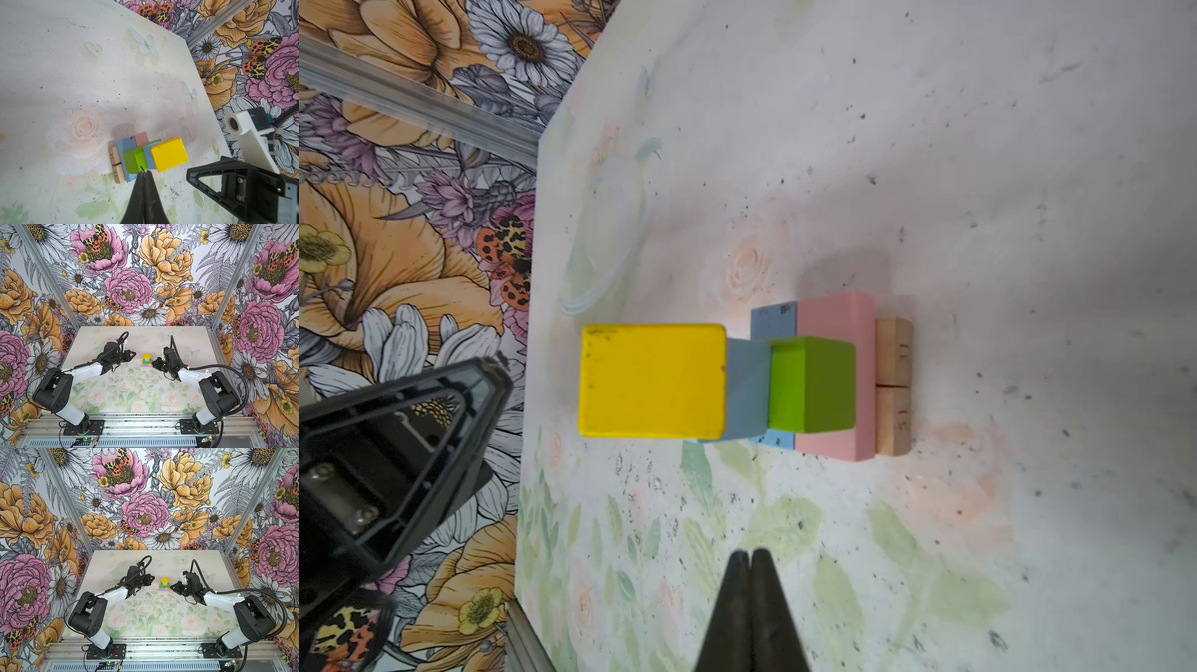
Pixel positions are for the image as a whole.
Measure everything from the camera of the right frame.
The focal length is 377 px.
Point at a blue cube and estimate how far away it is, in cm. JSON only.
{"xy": [749, 387], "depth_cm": 12.2}
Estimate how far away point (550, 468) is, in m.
0.492
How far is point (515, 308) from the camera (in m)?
0.651
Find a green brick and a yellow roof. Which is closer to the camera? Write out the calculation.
Green brick: at (813, 384), depth: about 12.1 cm
Yellow roof: at (652, 381), depth: about 9.9 cm
Compare the depths: 9.9 < 12.1
Answer: yellow roof
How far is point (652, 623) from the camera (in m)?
0.286
